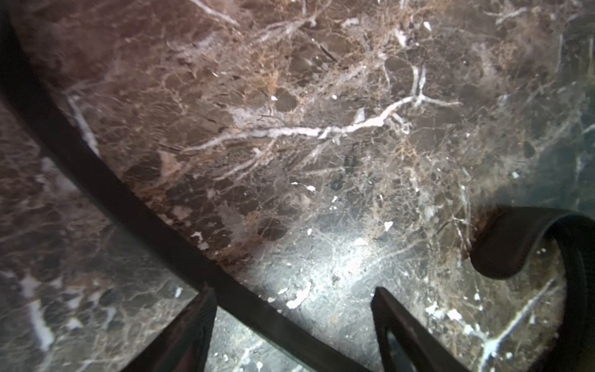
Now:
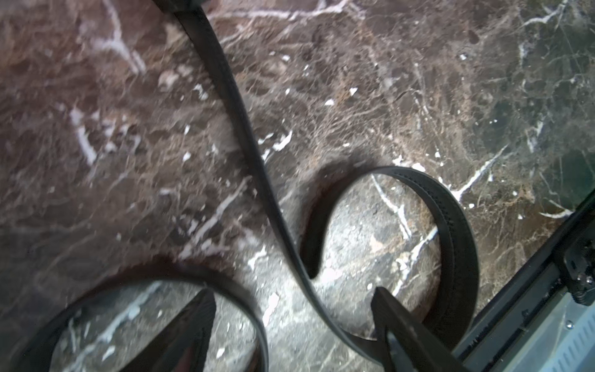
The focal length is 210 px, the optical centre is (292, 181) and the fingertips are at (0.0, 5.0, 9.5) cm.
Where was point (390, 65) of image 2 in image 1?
[433, 190]
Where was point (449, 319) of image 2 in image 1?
out of view
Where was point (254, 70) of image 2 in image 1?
[271, 207]
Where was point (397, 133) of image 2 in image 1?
[434, 274]
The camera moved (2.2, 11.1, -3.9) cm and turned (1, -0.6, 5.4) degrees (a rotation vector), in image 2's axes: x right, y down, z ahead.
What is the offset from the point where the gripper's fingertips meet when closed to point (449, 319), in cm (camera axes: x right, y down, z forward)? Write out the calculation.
Same point in image 1: out of view, so can't triangulate
Estimated depth ≈ 20.4 cm
Right of the camera ≈ 15.3 cm
Down from the camera ≈ 12.6 cm
From the fingertips = (right, down, depth) - fingertips = (15.3, 12.6, 20.4) - (0.0, 5.0, 9.5) = (15.3, 7.6, 10.9) cm
Would closing now pinch that exact spot? no
